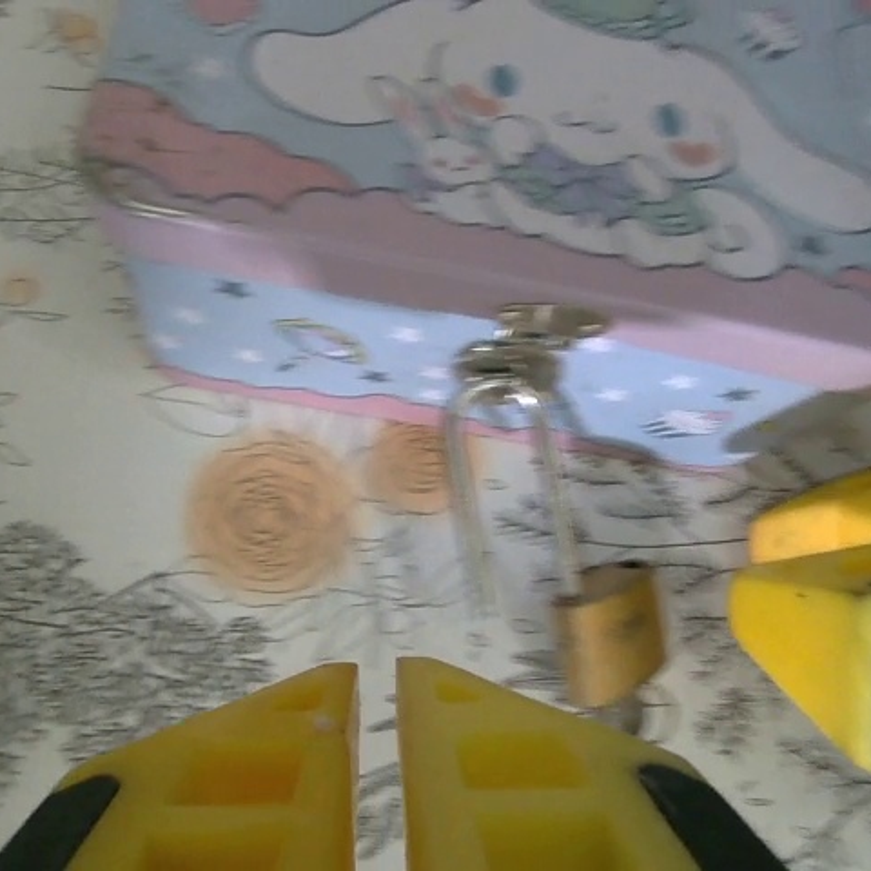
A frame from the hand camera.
(1) Is the small brass padlock at (610, 630) in the direction the gripper goes when it moves right in the camera image?
Solution: Yes.
(2) If someone blew on the small brass padlock at (610, 630) from the side facing away from the middle of the photo, which way would it drift in the image, right or left?
Solution: Left.
